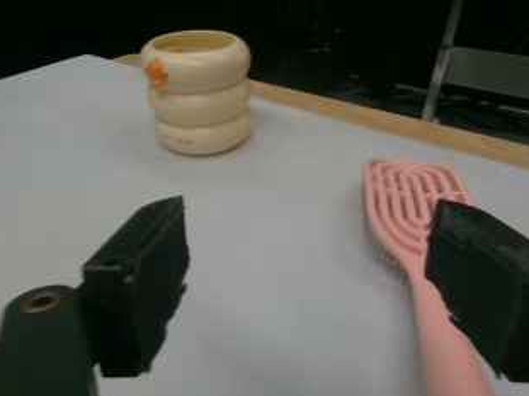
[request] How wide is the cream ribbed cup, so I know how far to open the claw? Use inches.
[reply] 3.7 inches
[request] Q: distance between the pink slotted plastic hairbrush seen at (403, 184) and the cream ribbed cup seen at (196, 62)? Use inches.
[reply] 7.7 inches
